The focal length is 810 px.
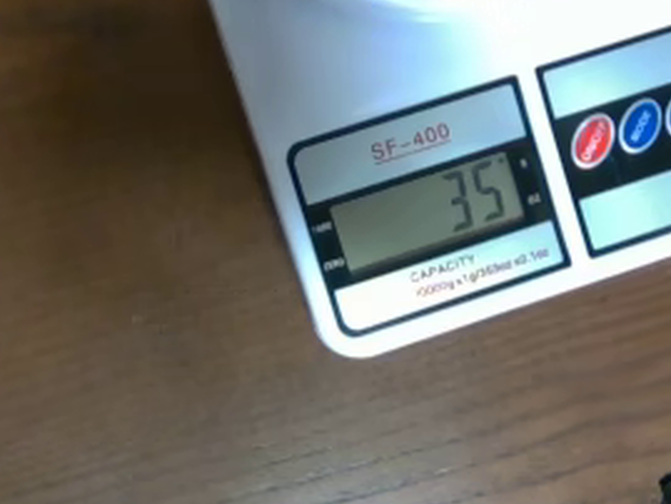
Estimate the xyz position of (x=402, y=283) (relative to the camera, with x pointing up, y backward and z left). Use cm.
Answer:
(-0.9, -22.4, -1.8)

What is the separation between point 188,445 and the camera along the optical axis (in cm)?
23.1

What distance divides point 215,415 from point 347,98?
0.10 meters

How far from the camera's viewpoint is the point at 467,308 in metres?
0.23

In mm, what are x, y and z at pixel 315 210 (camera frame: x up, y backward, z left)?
(11, -220, 6)

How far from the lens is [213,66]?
9.46 inches

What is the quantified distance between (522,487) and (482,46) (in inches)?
5.00

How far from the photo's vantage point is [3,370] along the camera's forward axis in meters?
0.23

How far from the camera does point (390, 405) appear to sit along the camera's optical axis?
238mm

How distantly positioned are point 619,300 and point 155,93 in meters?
0.15

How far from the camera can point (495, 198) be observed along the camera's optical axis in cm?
22.6

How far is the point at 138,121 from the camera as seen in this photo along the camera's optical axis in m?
0.24

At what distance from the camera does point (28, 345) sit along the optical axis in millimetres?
229

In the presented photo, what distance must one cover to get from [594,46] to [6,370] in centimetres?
19.0

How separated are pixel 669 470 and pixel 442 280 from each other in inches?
3.60

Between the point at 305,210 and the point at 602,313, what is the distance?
9.6 cm

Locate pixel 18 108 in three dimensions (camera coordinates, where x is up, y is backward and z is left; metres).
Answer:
(0.042, -0.234, 0.094)

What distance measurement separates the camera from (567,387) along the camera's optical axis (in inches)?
9.56
